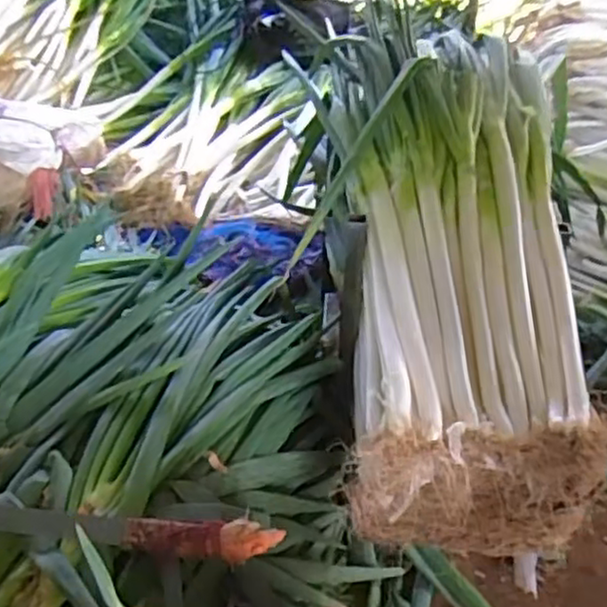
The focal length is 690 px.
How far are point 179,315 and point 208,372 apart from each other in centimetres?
14.2

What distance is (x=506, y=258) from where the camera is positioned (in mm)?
878

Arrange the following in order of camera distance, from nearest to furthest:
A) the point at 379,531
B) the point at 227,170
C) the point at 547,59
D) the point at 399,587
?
the point at 379,531 < the point at 399,587 < the point at 547,59 < the point at 227,170

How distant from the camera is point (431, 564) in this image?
0.972m

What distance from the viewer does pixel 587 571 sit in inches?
39.33

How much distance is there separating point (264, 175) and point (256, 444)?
109.2 centimetres

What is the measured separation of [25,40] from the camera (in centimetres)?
192.8

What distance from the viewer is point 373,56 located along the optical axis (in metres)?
1.109

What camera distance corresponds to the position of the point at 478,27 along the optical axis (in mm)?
2196

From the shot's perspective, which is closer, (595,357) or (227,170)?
(595,357)

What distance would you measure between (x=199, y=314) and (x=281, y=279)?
137mm

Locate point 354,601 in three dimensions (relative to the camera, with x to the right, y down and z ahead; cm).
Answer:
(6.9, 40.7, 92.7)

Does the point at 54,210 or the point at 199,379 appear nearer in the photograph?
the point at 199,379

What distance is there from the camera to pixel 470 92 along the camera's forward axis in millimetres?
1034

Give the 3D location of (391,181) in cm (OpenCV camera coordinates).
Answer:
(12.2, -17.0, 99.1)

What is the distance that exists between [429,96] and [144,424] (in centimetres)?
60.7

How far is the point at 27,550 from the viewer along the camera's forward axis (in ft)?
2.229

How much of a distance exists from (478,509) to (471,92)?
60.0 centimetres

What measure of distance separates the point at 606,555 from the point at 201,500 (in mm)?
633

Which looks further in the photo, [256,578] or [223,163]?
[223,163]

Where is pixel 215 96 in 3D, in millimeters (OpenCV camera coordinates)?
(-246, -569, 1928)

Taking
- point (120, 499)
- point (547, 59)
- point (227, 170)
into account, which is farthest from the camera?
point (227, 170)

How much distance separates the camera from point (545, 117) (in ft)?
3.365
